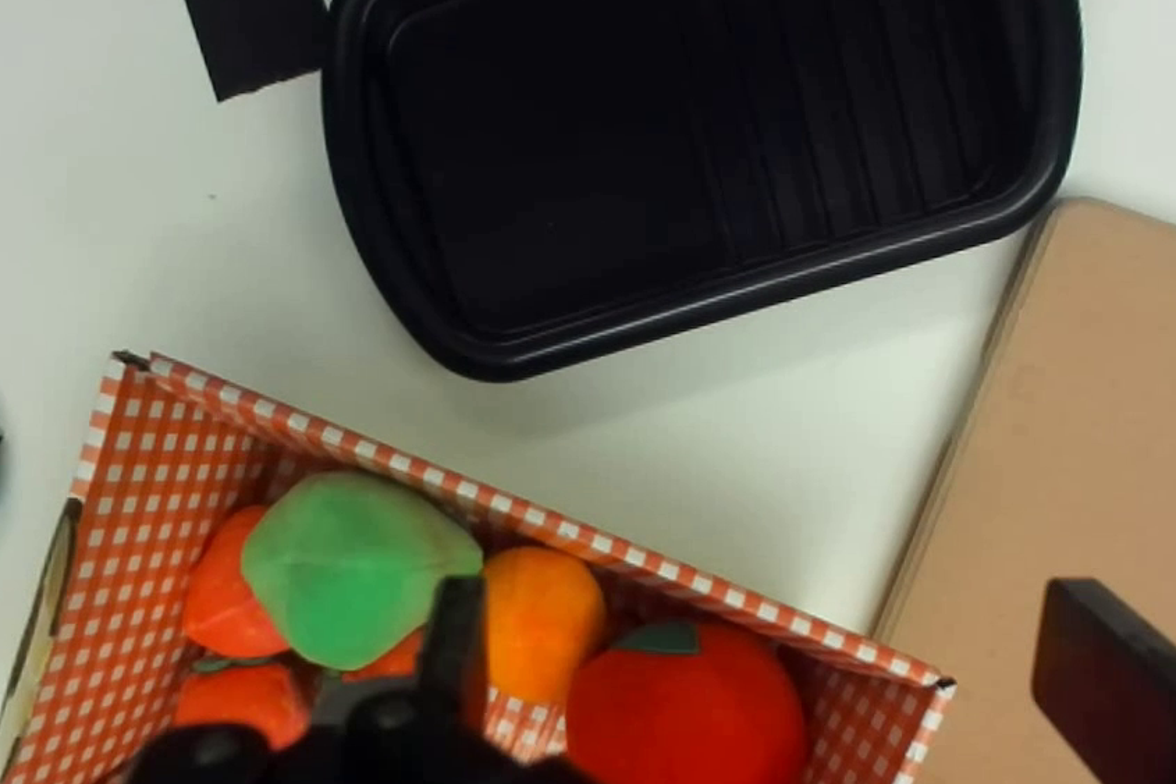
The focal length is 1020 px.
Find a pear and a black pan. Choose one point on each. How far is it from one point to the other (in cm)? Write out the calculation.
Pear: at (354, 568), depth ≈ 30.4 cm
Black pan: at (704, 153), depth ≈ 37.7 cm
Offset across the image ≈ 18.6 cm
Depth offset = 37.7 - 30.4 = 7.3 cm
Total distance = √(offset across the image² + depth offset²) = √(18.6² + 7.3²) = 20.0 cm
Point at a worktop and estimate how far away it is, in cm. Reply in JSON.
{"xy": [82, 227], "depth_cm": 39.2}
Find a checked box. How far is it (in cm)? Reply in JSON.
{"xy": [138, 575], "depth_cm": 34.2}
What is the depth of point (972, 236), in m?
0.355
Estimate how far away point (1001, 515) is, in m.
0.378
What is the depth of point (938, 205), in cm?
37.6
